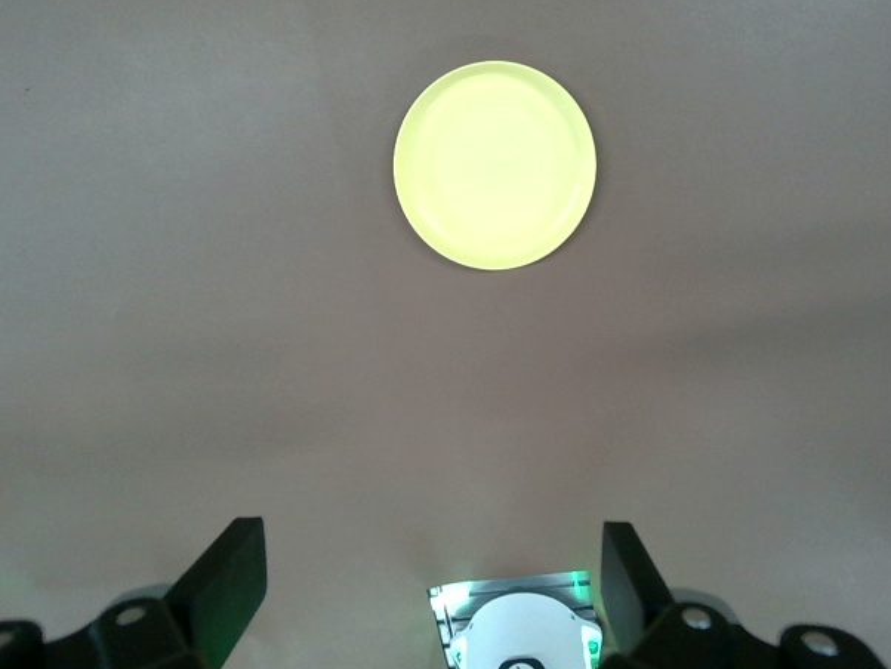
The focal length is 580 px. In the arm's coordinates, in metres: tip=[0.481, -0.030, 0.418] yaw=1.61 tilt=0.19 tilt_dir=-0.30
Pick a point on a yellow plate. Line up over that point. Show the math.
Yellow plate: pixel (495, 163)
Where the gripper would land: (488, 265)
Error right in the picture ~ 0.007 m
Error up in the picture ~ 0.096 m
Picture right, in the arm's axes = (cos(yaw), sin(yaw)) = (cos(1.61), sin(1.61)) = (-0.039, 0.999)
Picture up, in the arm's axes = (-sin(yaw), cos(yaw)) = (-0.999, -0.039)
Move = error right * picture right + error up * picture up = 0.007 * (-0.039, 0.999) + 0.096 * (-0.999, -0.039) = (-0.096, 0.003) m
New position = tip + move = (0.481, -0.030) + (-0.096, 0.003) = (0.385, -0.027) m
Distance to move = sqrt((-0.096)**2 + 0.003**2) = 0.096 m
Lined up to begin with (within 0.02 m)? 0.096 >= 0.02, so no
